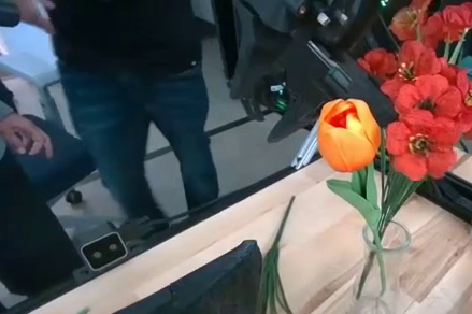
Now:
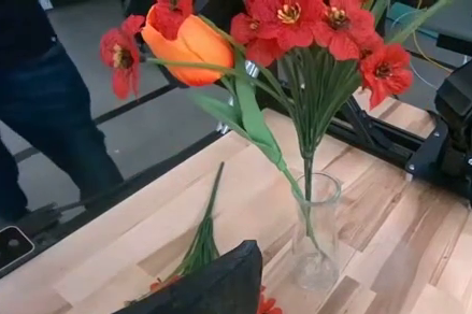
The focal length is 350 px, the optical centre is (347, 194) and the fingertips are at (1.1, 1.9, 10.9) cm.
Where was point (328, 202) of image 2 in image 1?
[396, 250]
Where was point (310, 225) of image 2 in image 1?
[370, 267]
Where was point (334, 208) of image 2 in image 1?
[401, 256]
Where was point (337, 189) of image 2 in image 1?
[406, 238]
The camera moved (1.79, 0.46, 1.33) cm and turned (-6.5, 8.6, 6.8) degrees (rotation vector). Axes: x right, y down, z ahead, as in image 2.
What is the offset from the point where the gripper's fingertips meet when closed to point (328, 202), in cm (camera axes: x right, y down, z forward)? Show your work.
Same point in image 1: (396, 250)
Lens distortion: small
With the camera's turn undone = (396, 250) rotated by (6.5, -8.6, -6.8) degrees = (347, 207)
Shift in x = 347 - 328 = 19 px
Pixels from centre = 347 - 347 = 0 px
Depth = (focal length * move right - pixels from centre * move ahead) / shift = (350 * 1.79 - 0 * 1.33) / 19 = (626.5 - 0) / 19 = 626.5 / 19 = 33.0 cm
Right of the camera = (x - centre x) * depth / focal length = (328 - 347) * 33.0 / 350 = -1.8 cm
Down from the camera = (y - centre y) * depth / focal length = (202 - 194) * 33.0 / 350 = 0.8 cm
From the fingertips = (right, down, depth) - fingertips = (-1.8, 0.8, 33.0) - (1.1, 1.9, 10.9) = (-2.9, -1.1, 22.1) cm
If I closed now, would that point be between the fingertips? no
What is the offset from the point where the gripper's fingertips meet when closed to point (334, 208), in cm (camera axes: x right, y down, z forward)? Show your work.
Same point in image 1: (401, 256)
Lens distortion: small
With the camera's turn undone = (401, 256) rotated by (6.5, -8.6, -6.8) degrees = (352, 212)
Shift in x = 352 - 334 = 18 px
Pixels from centre = 352 - 347 = 5 px
Depth = (focal length * move right - pixels from centre * move ahead) / shift = (350 * 1.79 - 5 * 1.33) / 18 = (626.5 - 6.65) / 18 = 619.85 / 18 = 34.4 cm
Right of the camera = (x - centre x) * depth / focal length = (334 - 347) * 34.4 / 350 = -1.3 cm
Down from the camera = (y - centre y) * depth / focal length = (208 - 194) * 34.4 / 350 = 1.4 cm
From the fingertips = (right, down, depth) - fingertips = (-1.3, 1.4, 34.4) - (1.1, 1.9, 10.9) = (-2.4, -0.5, 23.5) cm
If I closed now, would that point be between the fingertips? no
